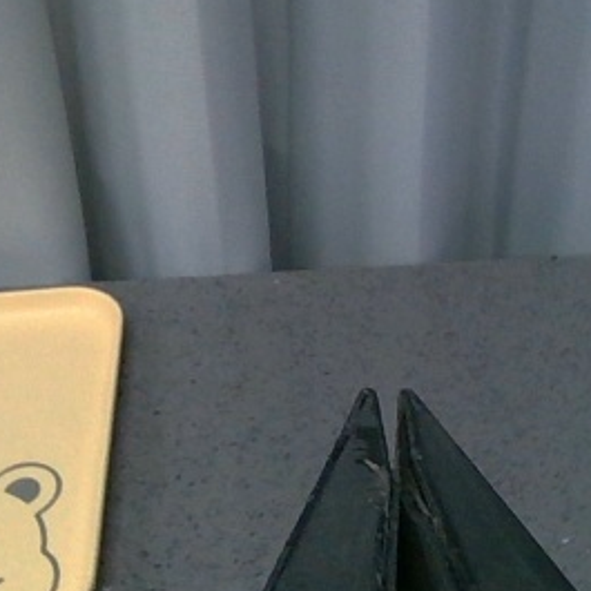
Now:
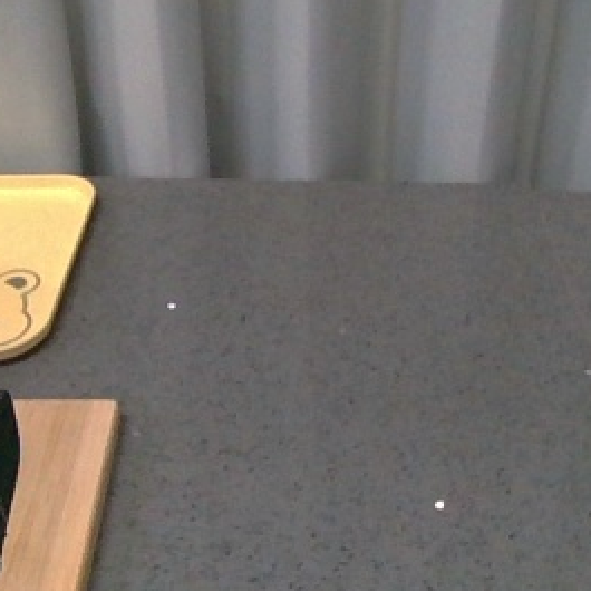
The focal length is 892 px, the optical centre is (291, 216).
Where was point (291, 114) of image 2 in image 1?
[391, 176]
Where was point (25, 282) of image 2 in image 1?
[39, 487]
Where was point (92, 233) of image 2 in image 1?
[128, 381]
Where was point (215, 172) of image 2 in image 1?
[279, 260]
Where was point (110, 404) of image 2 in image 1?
out of view
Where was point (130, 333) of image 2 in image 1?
[227, 578]
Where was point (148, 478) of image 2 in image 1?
out of view
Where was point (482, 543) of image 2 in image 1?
out of view
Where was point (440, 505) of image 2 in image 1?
out of view
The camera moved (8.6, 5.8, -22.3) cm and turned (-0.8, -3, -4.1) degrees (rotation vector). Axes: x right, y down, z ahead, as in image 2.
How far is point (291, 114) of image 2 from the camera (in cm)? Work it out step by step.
Same point in image 1: (391, 176)
Lens distortion: small
Without the rotation = (391, 176) rotated by (0.8, 3, 4.1) degrees = (442, 172)
Parallax in x = 442 - 291 = 151 px
Pixels from centre = 442 - 291 = 151 px
Depth = (focal length · move right - pixels from centre · move ahead) / parallax = (892 · 8.6 - 151 · (-22.3)) / 151 = (7671.2 - (-3367.3)) / 151 = 11038.5 / 151 = 73.1 cm
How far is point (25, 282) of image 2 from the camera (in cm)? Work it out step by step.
Same point in image 1: (39, 487)
Lens distortion: small
Without the rotation = (39, 487) rotated by (0.8, 3, 4.1) degrees = (72, 453)
Parallax in y = 453 - 282 = 171 px
Pixels from centre = 453 - 216 = 237 px
Depth = (focal length · move down - pixels from centre · move ahead) / parallax = (892 · 5.8 - 237 · (-22.3)) / 171 = (5173.6 - (-5285.1)) / 171 = 10458.7 / 171 = 61.2 cm
